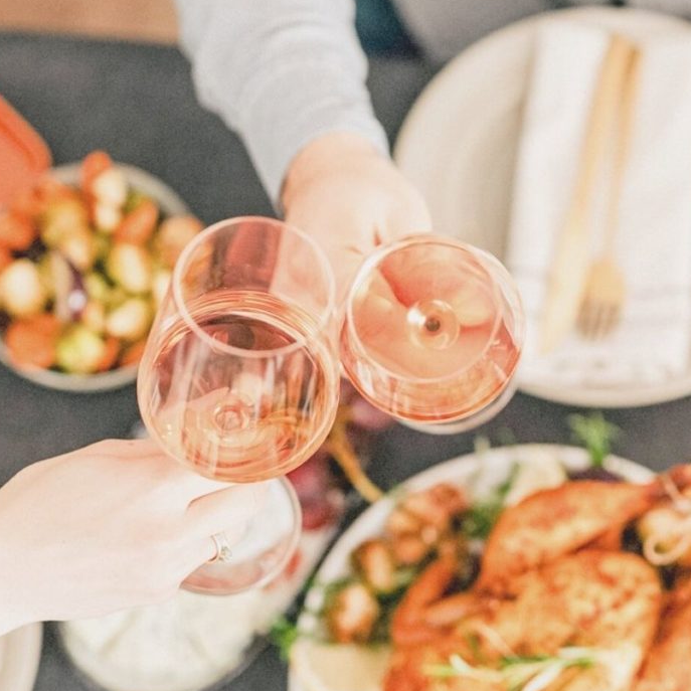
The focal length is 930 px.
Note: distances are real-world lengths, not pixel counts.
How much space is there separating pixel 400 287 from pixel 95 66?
541 mm

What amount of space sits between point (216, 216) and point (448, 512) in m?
0.38

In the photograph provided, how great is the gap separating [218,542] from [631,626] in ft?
1.12

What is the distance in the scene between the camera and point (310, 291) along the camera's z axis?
530 millimetres

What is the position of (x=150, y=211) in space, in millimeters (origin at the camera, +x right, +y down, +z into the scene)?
(-188, -129, 893)

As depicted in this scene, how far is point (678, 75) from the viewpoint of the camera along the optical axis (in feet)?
2.90

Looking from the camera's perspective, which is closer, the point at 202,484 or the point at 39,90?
the point at 202,484

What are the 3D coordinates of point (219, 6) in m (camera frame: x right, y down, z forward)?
(-0.12, -0.31, 0.84)

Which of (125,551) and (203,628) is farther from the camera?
(203,628)

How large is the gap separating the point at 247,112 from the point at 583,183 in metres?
0.33

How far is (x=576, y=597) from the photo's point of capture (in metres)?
0.72

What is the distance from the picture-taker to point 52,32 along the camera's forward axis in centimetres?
97

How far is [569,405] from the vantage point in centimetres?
86

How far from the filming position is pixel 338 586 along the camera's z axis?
30.7 inches

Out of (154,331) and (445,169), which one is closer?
(154,331)

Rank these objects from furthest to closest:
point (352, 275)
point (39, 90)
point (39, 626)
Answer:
point (39, 90) → point (39, 626) → point (352, 275)

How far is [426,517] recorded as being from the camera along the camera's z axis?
790 mm

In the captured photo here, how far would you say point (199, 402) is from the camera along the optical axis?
20.4 inches

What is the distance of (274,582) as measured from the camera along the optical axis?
2.63 ft

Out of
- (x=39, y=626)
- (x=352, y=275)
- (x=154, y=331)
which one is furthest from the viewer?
(x=39, y=626)

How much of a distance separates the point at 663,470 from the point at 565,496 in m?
0.15

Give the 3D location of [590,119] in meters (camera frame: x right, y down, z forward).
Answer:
(0.24, -0.22, 0.91)

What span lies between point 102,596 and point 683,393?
0.54 metres
